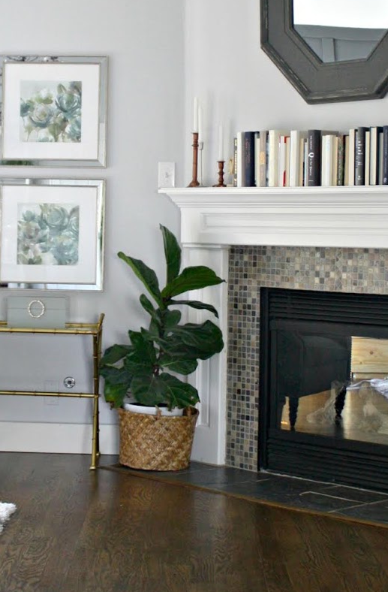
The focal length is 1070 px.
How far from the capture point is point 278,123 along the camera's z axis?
475cm

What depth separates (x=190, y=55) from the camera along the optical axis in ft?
16.8

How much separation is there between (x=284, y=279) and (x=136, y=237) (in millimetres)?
828

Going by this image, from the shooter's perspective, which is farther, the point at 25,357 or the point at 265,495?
the point at 25,357

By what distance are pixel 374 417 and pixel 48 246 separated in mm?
1764

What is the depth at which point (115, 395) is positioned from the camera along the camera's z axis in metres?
4.74

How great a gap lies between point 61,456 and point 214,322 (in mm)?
1003

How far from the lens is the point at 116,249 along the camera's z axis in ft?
17.2

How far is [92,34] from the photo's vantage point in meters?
5.19

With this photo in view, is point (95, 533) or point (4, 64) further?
point (4, 64)

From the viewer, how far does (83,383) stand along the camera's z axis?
531 cm

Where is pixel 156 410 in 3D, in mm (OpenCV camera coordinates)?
(-168, 506, 4832)

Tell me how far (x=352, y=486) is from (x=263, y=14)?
6.86 ft

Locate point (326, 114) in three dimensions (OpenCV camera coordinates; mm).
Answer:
(574, -782, 4602)

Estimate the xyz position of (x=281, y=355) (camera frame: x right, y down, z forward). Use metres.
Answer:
(0.40, 0.27, 4.90)

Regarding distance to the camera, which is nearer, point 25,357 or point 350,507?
point 350,507

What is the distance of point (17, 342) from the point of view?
531 centimetres

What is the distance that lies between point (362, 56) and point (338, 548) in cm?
198

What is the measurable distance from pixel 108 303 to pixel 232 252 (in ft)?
2.30

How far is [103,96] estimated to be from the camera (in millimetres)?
5189

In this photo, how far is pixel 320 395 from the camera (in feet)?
15.8
